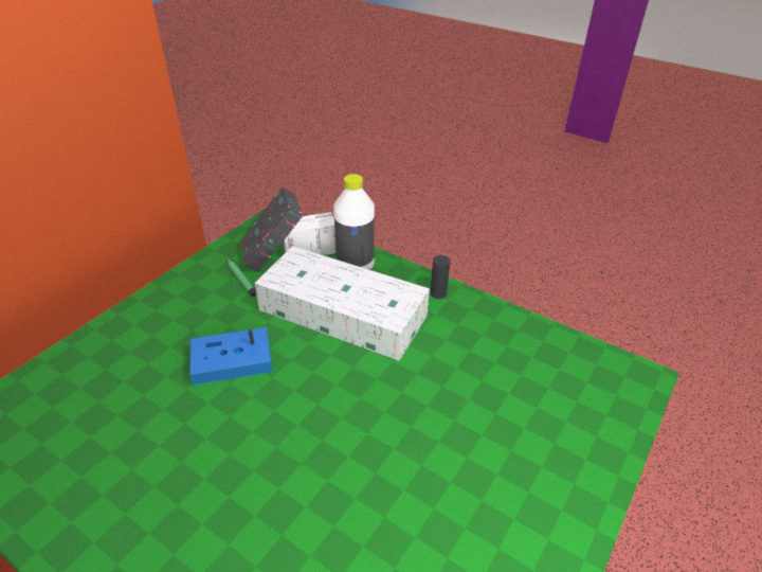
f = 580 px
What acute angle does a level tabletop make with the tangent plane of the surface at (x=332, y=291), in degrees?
0
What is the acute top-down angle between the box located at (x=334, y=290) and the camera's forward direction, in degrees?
65
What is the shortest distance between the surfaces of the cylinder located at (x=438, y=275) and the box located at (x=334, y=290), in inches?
1.8
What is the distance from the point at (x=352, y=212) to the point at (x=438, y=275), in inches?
6.8
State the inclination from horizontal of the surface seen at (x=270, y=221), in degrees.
49
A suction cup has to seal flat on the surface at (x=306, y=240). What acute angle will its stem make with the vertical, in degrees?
90
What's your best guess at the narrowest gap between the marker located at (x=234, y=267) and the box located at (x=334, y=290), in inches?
0.9
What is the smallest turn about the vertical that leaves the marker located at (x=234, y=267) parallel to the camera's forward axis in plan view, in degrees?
34
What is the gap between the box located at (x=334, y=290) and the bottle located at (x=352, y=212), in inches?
1.6
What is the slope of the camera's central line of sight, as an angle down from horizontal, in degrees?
40
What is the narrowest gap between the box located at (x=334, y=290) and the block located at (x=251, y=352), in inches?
1.8
